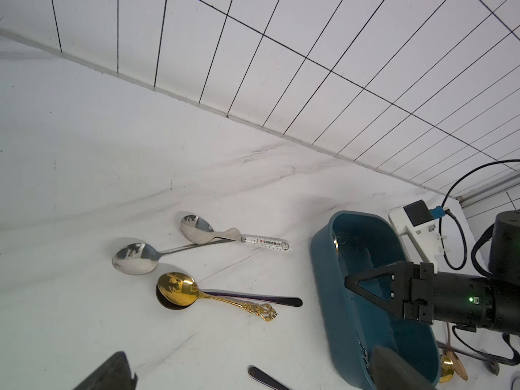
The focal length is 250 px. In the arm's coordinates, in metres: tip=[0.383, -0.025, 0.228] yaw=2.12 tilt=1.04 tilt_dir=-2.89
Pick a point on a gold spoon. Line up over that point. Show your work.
Gold spoon: pixel (179, 288)
Going straight down, the gripper lands at: (158, 362)
Offset right in the picture ~ 0.009 m
Offset up in the picture ~ 0.068 m
Picture right, in the arm's axes = (cos(yaw), sin(yaw)) = (cos(2.12), sin(2.12)) = (-0.522, 0.853)
Picture up, in the arm's axes = (-sin(yaw), cos(yaw)) = (-0.853, -0.522)
Move = offset right * picture right + offset up * picture up = 0.009 * (-0.522, 0.853) + 0.068 * (-0.853, -0.522) = (-0.063, -0.028) m
New position = tip + move = (0.383, -0.025) + (-0.063, -0.028) = (0.320, -0.053) m
Distance to move = sqrt((-0.063)**2 + (-0.028)**2) = 0.069 m
Lined up already (within 0.02 m)? 0.069 >= 0.02, so no
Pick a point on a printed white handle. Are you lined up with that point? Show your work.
Printed white handle: pixel (261, 241)
Going straight down, the gripper lands at: (158, 362)
Offset right in the picture ~ 0.125 m
Offset up in the picture ~ 0.149 m
Picture right, in the arm's axes = (cos(yaw), sin(yaw)) = (cos(2.12), sin(2.12)) = (-0.522, 0.853)
Picture up, in the arm's axes = (-sin(yaw), cos(yaw)) = (-0.853, -0.522)
Move = offset right * picture right + offset up * picture up = 0.125 * (-0.522, 0.853) + 0.149 * (-0.853, -0.522) = (-0.192, 0.029) m
New position = tip + move = (0.383, -0.025) + (-0.192, 0.029) = (0.191, 0.004) m
Distance to move = sqrt((-0.192)**2 + 0.029**2) = 0.194 m
Lined up (within 0.02 m)? 0.194 >= 0.02, so no
